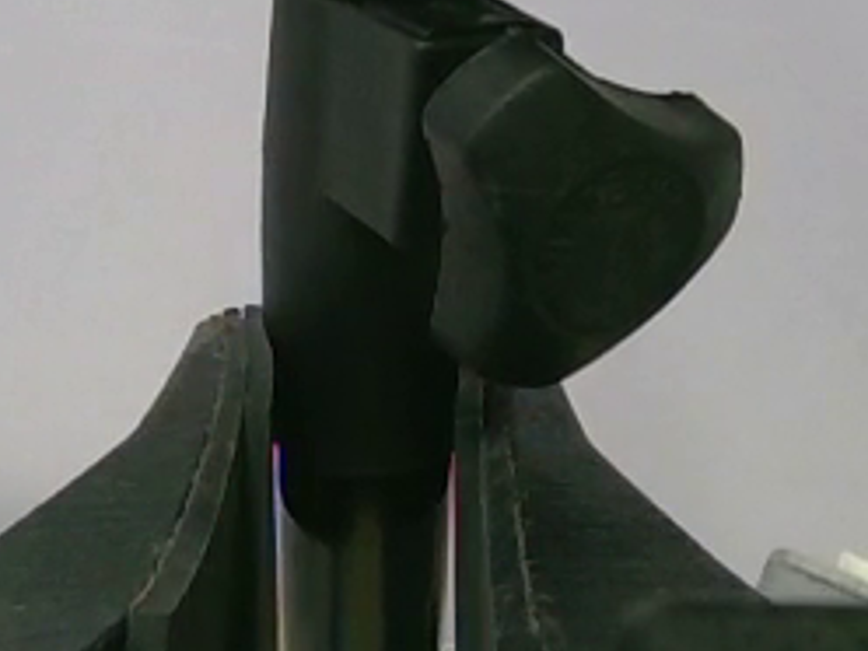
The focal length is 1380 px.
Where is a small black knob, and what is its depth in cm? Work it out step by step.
Position in the image: (593, 187)
Edge pixels: (499, 378), (609, 86)
Apparent size = √((609 - 499)² + (378 - 86)²) = 312 px
Physical size ≈ 2.4 cm
Distance from the camera = focal length × physical size / apparent size = 1380 × 2.4 / 312 = 10.6 cm
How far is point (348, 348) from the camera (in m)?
0.123
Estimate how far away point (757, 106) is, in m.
0.599
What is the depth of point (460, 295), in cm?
10.3
